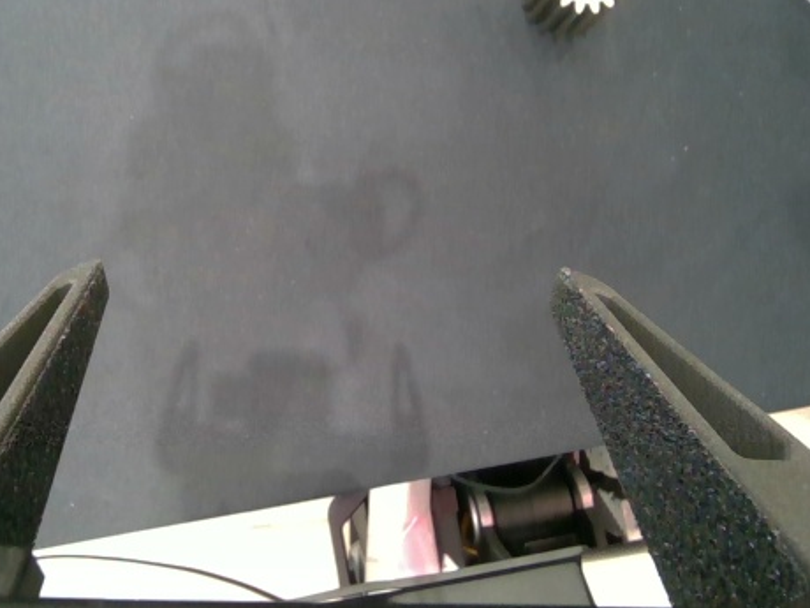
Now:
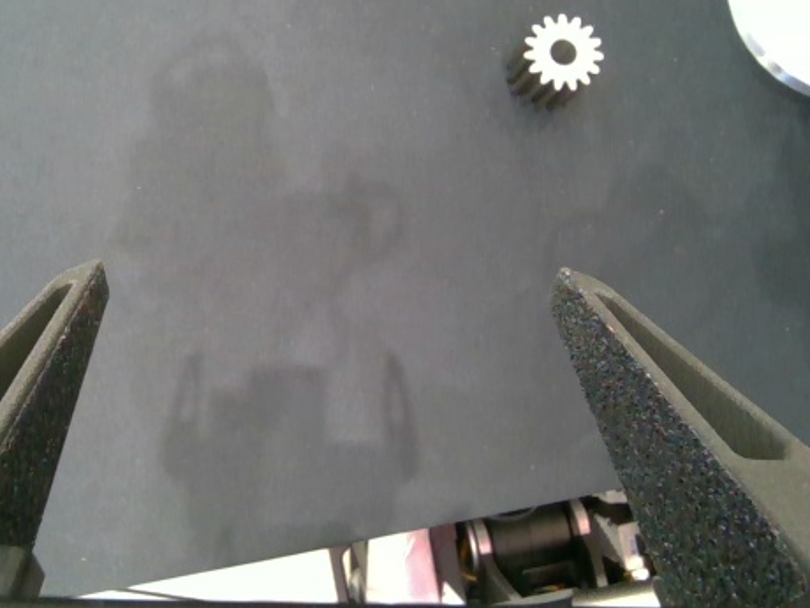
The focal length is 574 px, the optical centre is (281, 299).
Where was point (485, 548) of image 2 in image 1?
[486, 521]
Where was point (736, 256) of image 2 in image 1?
[765, 196]
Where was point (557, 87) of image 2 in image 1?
[578, 10]
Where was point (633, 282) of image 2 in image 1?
[653, 223]
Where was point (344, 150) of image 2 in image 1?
[349, 80]
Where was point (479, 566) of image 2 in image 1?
[480, 538]
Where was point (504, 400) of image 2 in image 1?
[515, 345]
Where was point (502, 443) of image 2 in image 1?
[513, 389]
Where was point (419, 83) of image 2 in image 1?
[430, 9]
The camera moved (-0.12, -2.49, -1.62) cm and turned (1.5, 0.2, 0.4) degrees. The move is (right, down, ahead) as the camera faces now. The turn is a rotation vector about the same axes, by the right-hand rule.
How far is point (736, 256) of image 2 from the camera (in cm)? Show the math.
Same point in image 1: (765, 196)
Lens distortion: small
Without the rotation = (765, 196) rotated by (-1.5, -0.2, -0.4) degrees = (759, 208)
Shift in y = 208 − 256 = -48 px
Pixels from centre = 208 − 299 = -91 px
Depth = (focal length × move down − pixels from centre × move ahead) / shift = (574 × (-2.49) − (-91) × (-1.62)) / (-48) = (-1429.26 − 147.42) / (-48) = -1576.68 / (-48) = 32.8 cm
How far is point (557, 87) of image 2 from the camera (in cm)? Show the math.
Same point in image 1: (578, 10)
Lens distortion: small
Without the rotation = (578, 10) rotated by (-1.5, -0.2, -0.4) degrees = (570, 27)
Shift in y = 27 − 87 = -60 px
Pixels from centre = 27 − 299 = -272 px
Depth = (focal length × move down − pixels from centre × move ahead) / shift = (574 × (-2.49) − (-272) × (-1.62)) / (-60) = (-1429.26 − 440.64) / (-60) = -1869.9 / (-60) = 31.2 cm
